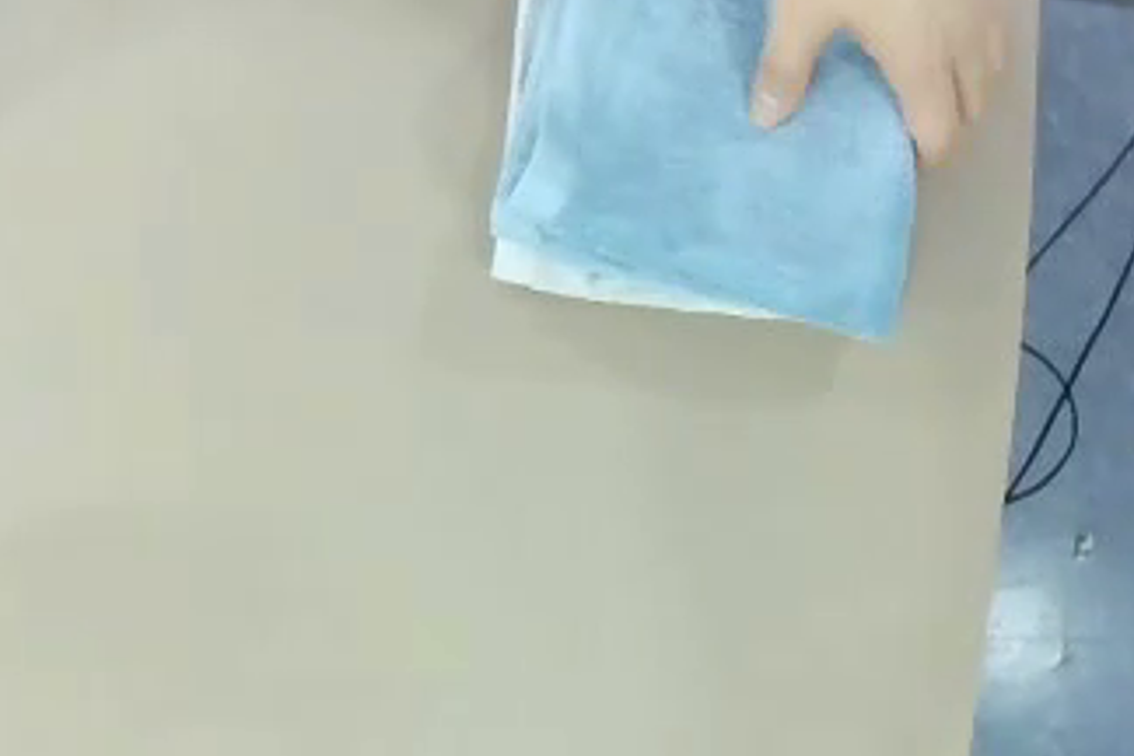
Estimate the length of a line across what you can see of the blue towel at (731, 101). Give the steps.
Physical size ≈ 16.5 cm
Opposite edges: (530, 54), (909, 143)
Size in pixels = √((909 − 530)² + (143 − 54)²) = 389 px
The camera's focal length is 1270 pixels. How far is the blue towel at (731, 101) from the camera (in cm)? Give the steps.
Distance from the camera = focal length × physical size / size in pixels = 1270 × 16.5 / 389 = 53.9 cm
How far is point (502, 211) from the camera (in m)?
0.504
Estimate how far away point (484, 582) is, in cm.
58.9
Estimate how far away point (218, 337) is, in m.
0.577
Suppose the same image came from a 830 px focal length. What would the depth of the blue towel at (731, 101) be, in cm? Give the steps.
Distance from the camera = focal length × physical size / size in pixels = 830 × 16.5 / 389 = 35.2 cm
